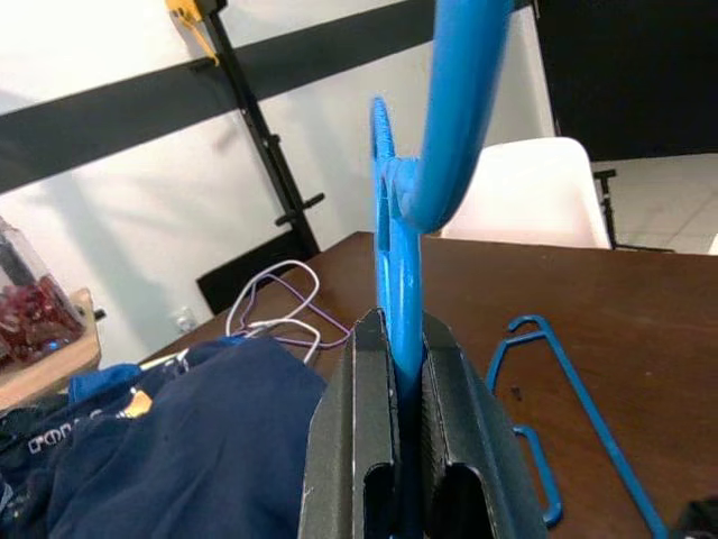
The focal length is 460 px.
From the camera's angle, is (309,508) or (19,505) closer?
(309,508)

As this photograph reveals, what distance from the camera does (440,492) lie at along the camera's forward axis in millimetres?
66

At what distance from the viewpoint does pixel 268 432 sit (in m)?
0.232

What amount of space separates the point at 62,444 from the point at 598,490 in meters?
0.362

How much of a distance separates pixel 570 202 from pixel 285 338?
47.9 cm

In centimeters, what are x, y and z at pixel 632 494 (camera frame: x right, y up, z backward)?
(15.4, -13.3, -25.5)

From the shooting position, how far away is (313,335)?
1.910 ft

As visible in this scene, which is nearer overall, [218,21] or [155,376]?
[155,376]

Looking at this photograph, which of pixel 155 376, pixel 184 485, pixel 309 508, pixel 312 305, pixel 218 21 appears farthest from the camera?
pixel 218 21

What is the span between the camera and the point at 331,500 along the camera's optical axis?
0.061m

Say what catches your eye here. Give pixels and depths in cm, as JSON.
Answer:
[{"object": "blue bar", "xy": [399, 292], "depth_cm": 8.1}]

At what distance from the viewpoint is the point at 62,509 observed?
25.4cm

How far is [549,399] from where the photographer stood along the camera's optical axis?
341 mm

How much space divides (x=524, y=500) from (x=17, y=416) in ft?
1.472

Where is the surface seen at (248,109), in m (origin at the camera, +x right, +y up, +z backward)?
(-0.317, 0.427, -1.275)

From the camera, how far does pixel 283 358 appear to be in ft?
0.962

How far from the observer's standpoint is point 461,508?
6.6 cm
